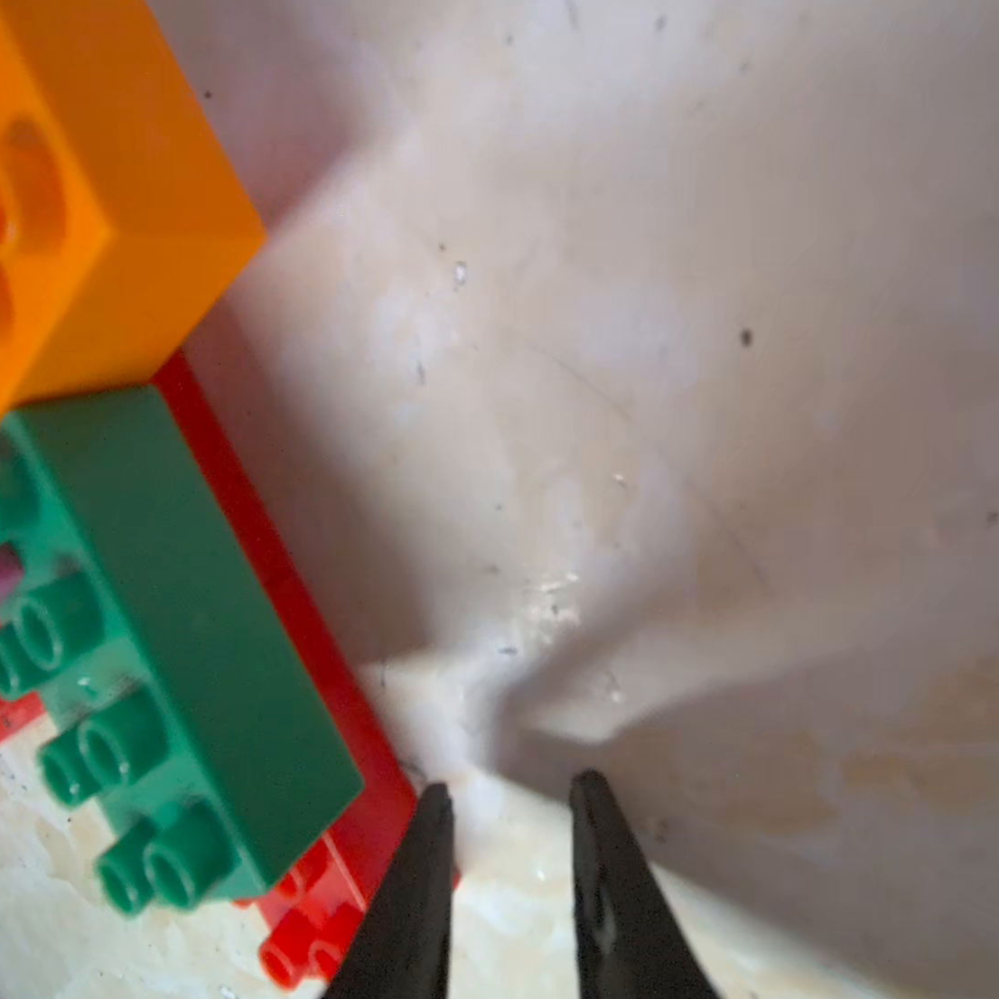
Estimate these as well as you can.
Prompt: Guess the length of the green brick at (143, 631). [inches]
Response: Around 2.5 in.

